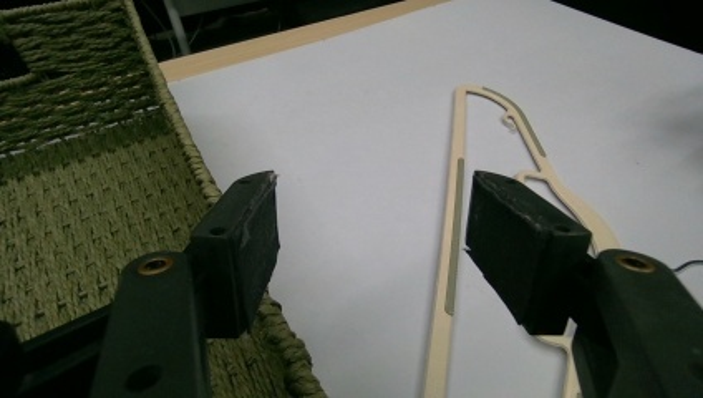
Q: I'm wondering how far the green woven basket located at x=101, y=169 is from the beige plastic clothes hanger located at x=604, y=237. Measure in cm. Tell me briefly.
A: About 42.3 centimeters, straight-line.
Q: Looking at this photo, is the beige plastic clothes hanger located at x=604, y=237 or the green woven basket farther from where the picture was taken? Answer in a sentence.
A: I'd go with the green woven basket.
